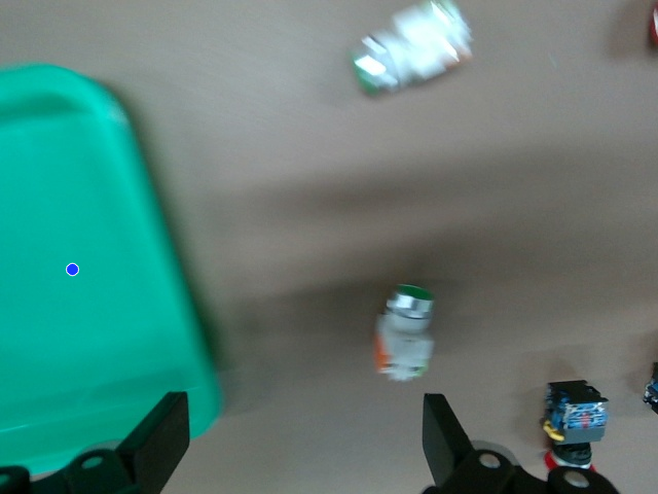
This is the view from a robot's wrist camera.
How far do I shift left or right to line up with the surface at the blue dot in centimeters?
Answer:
Left: 17.5 centimeters.
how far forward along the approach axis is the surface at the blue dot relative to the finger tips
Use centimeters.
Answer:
Roughly 12.0 centimeters.
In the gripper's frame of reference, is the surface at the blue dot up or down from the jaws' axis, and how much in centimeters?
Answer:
Up: 3.9 centimeters.
